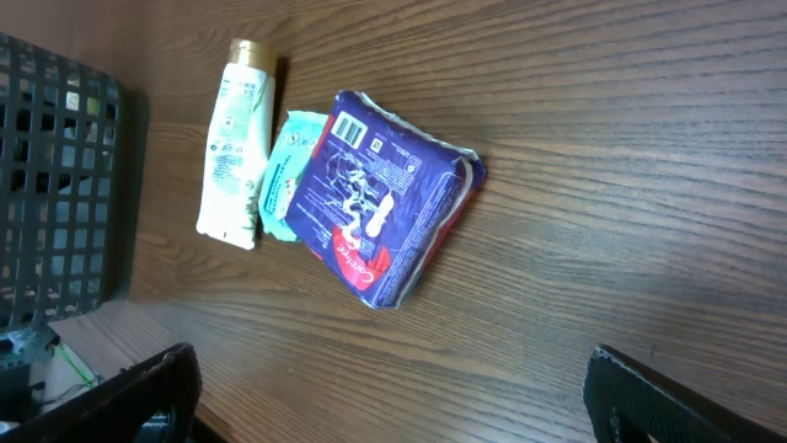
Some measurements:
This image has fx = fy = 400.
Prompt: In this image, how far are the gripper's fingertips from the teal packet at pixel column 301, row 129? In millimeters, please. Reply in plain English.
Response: Roughly 320 millimetres.

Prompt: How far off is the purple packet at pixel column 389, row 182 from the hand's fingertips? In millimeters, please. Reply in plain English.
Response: approx 193 millimetres

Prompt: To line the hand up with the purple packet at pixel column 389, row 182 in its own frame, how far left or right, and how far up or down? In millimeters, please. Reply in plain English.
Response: It's 2 millimetres to the left and 21 millimetres down.

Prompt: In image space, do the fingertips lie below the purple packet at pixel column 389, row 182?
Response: Yes.

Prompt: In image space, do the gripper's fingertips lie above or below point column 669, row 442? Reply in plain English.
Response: The gripper's fingertips appear above point column 669, row 442 in the frame.

